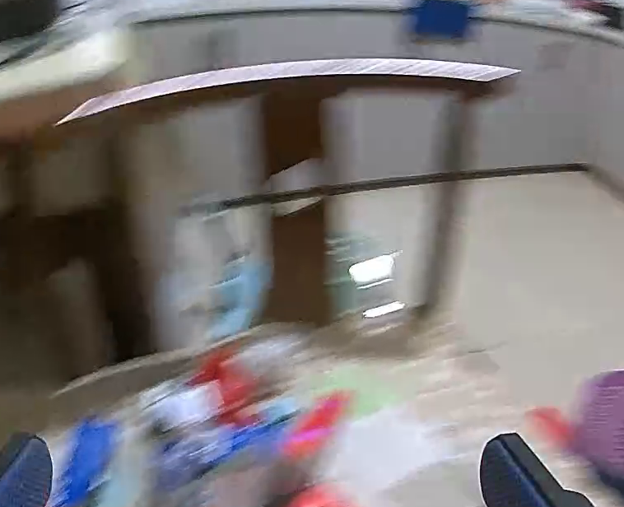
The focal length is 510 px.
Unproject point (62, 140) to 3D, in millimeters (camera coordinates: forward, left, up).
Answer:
(384, 208, 99)

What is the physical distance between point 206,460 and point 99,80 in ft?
1.121

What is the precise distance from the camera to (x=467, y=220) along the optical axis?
6.134 feet

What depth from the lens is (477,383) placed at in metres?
0.559

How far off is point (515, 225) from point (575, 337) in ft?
2.131

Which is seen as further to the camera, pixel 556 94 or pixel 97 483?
pixel 556 94

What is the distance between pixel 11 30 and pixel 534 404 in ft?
4.505

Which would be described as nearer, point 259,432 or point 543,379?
point 259,432

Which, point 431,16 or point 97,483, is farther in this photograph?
point 431,16

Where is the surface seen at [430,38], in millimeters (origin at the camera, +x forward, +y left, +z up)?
(1762, -459, 815)

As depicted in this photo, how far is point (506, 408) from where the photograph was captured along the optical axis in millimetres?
524

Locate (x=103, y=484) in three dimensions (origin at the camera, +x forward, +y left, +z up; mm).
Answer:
(430, 203, -226)

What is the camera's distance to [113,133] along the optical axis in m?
0.408

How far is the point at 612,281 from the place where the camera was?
1.558m

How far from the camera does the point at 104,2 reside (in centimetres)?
177.0

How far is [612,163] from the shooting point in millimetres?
2187

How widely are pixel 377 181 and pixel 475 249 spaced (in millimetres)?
518

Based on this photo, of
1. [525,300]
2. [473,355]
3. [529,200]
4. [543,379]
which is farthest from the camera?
[529,200]

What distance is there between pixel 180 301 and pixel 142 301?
0.088 metres

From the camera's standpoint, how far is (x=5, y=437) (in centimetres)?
47.1

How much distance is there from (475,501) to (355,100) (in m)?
1.584

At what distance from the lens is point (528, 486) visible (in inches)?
3.37

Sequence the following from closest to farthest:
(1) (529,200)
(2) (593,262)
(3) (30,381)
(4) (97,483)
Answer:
(4) (97,483), (3) (30,381), (2) (593,262), (1) (529,200)
